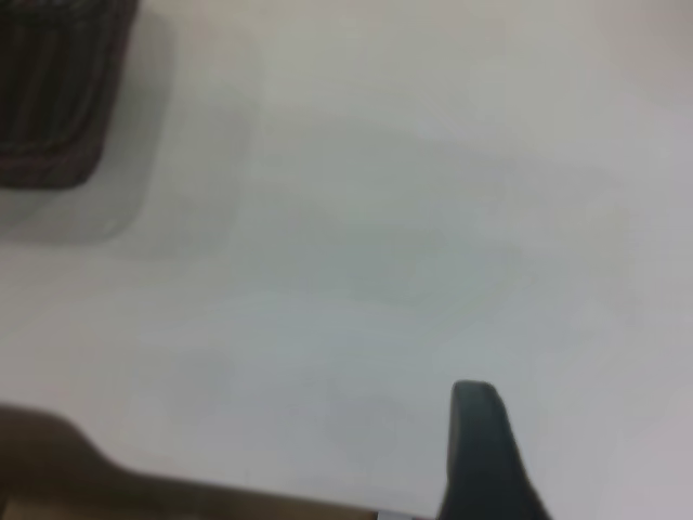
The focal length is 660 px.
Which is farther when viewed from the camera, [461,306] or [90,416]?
[461,306]

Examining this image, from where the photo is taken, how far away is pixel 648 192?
0.489m

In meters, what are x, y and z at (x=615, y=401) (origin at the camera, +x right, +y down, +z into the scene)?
(0.176, 0.087, 0.426)

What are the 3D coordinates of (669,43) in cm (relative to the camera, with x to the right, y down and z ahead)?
(27.0, -18.2, 54.5)

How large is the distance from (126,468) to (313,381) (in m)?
0.120

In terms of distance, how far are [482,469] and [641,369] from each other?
0.387 m

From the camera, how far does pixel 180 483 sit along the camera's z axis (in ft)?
1.269

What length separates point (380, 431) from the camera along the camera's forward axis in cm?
40.7

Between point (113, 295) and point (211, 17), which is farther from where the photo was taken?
point (211, 17)

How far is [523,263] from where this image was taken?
45.9cm

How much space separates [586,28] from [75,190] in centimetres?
41.8

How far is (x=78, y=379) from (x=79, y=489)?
0.064 metres

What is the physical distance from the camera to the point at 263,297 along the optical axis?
17.12 inches

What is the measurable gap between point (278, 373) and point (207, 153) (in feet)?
0.555

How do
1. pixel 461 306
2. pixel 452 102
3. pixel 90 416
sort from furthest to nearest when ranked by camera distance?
pixel 452 102
pixel 461 306
pixel 90 416

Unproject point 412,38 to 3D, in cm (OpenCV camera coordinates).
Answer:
(5.7, -18.1, 52.7)

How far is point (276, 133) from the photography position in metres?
0.484

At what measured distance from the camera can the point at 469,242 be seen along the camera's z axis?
46.2cm

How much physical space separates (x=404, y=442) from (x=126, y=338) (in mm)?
186

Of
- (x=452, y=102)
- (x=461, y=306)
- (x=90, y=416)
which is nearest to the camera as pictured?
(x=90, y=416)

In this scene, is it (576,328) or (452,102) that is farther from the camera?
(452,102)

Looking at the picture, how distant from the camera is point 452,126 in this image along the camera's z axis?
0.498 metres

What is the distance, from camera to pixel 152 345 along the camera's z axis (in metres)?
0.417
